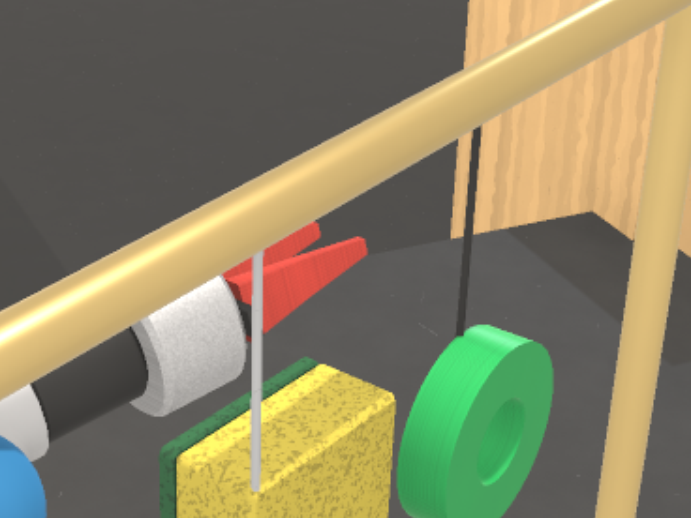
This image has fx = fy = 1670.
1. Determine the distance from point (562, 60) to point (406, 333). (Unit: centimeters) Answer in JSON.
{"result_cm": 73.8}
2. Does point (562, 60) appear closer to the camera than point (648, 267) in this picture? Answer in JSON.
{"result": true}
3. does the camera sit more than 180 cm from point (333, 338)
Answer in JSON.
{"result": false}
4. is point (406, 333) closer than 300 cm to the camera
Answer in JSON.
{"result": true}
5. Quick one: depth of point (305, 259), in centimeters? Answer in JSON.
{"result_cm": 83.8}
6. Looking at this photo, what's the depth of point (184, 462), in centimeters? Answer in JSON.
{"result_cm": 49.4}
